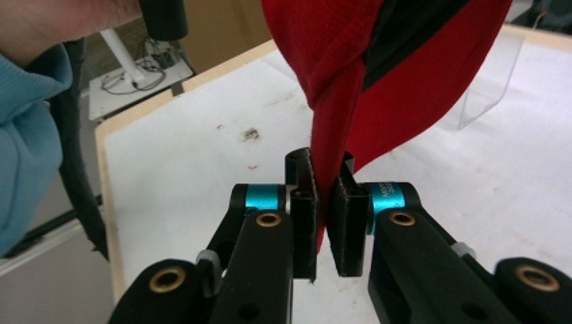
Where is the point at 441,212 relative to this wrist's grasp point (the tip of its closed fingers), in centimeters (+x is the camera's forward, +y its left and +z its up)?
(11.2, -11.1, -3.3)

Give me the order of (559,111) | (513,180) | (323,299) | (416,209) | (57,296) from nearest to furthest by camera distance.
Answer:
(416,209) → (323,299) → (513,180) → (559,111) → (57,296)

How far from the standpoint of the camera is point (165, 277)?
2.22 inches

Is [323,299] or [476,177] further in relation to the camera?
[476,177]

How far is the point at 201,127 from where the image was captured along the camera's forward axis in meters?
0.385

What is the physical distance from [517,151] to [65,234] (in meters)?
1.541

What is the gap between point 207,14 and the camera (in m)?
1.642

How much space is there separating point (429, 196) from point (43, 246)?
5.008 ft

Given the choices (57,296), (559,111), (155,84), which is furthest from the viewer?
(155,84)

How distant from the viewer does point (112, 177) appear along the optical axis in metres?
0.352

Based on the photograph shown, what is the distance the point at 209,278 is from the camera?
0.199ft

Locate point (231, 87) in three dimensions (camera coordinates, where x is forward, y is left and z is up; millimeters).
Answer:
(442, 82, 112)

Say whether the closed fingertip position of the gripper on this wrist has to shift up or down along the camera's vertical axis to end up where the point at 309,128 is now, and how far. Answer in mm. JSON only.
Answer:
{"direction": "up", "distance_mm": 43}

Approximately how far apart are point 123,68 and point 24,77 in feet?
7.469

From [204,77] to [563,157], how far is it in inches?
19.22

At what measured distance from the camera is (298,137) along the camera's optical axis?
0.326 m

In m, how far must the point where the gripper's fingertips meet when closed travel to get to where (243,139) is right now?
0.243

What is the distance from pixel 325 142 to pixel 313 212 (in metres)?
0.021

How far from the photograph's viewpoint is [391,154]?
0.908ft

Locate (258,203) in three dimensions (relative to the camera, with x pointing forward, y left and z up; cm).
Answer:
(8.5, 0.8, -1.2)

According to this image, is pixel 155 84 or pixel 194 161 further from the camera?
pixel 155 84

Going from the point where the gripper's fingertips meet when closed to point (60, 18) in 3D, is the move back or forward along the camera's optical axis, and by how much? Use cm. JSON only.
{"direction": "forward", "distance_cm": 3.5}

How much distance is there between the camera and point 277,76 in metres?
0.435

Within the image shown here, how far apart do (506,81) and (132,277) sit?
38.5 cm

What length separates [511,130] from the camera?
0.870ft

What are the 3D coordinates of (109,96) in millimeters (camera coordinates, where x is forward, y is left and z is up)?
(1813, 1093, 404)

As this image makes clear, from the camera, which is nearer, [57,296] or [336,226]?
[336,226]
